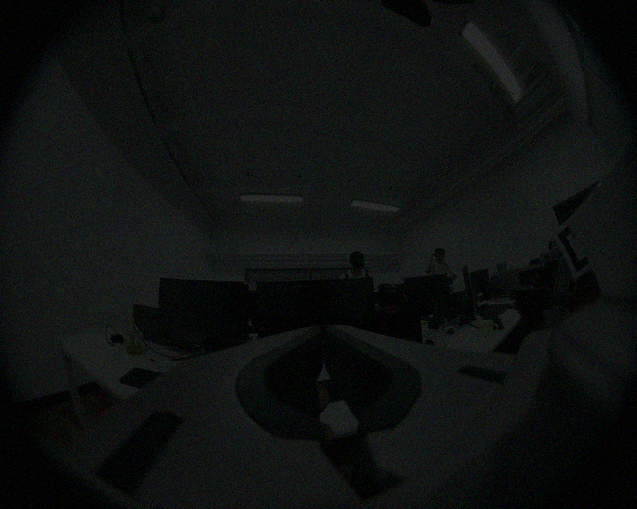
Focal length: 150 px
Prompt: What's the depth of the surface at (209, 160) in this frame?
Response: Roughly 2.18 metres from the viewpoint.

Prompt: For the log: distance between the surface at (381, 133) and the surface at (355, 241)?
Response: Looks like 2.75 metres.

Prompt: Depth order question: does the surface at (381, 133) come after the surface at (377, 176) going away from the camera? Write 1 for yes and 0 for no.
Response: 0

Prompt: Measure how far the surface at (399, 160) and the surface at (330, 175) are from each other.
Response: approx 1.44 metres

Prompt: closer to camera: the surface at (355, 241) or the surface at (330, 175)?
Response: Pretty sure it's the surface at (330, 175).

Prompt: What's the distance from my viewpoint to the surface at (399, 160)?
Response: 2.52 metres.

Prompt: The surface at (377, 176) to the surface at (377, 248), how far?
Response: About 2.05 metres, straight-line.

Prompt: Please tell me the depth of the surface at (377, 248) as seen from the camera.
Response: The depth is 4.22 metres.

